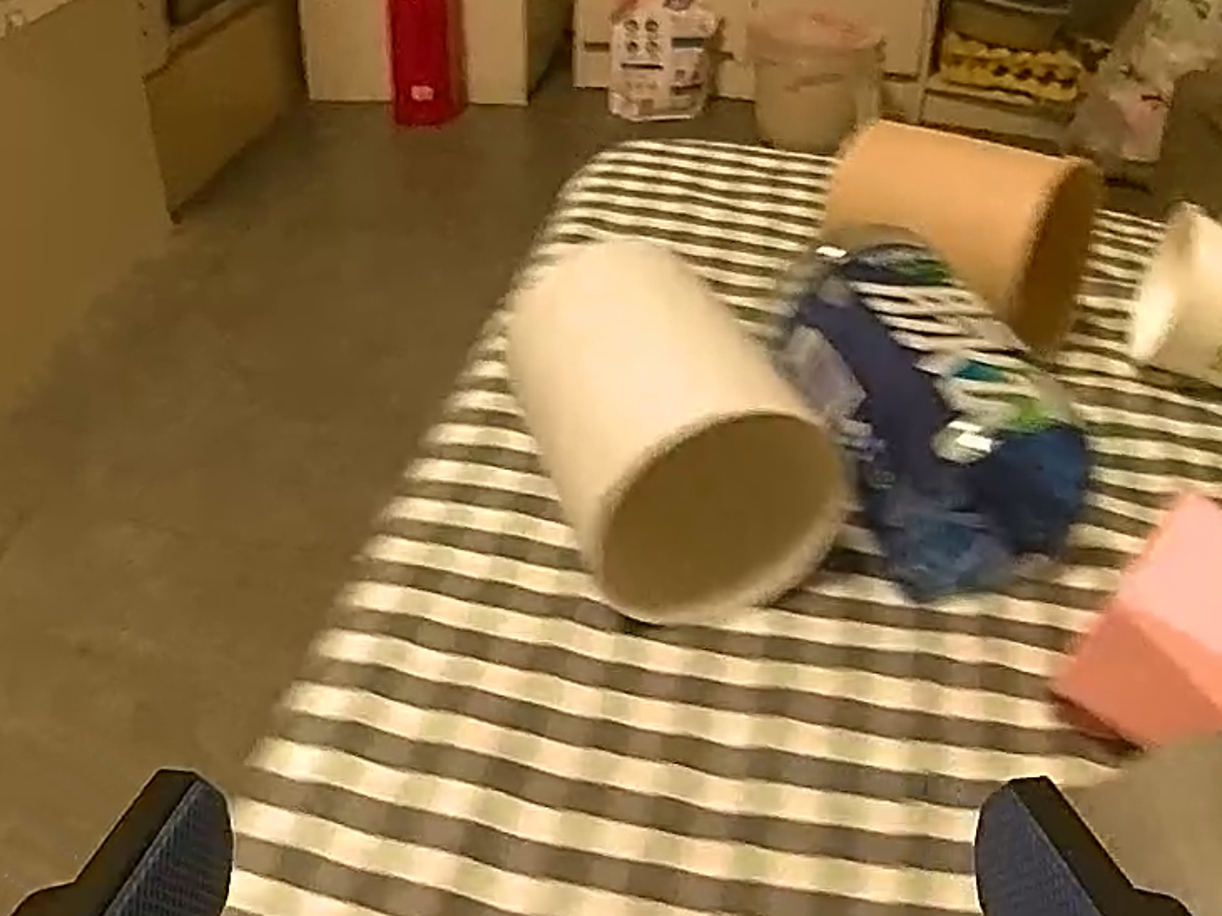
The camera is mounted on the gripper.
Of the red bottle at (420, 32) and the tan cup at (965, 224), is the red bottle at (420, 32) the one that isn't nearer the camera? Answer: Yes
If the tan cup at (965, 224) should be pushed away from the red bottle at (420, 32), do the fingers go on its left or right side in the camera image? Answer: Left
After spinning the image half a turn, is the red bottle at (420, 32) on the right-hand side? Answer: Yes
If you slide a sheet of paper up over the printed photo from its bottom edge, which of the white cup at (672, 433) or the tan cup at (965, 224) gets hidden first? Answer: The white cup
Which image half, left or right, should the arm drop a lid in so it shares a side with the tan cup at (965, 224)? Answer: Right
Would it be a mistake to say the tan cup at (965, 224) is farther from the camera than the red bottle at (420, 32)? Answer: Yes
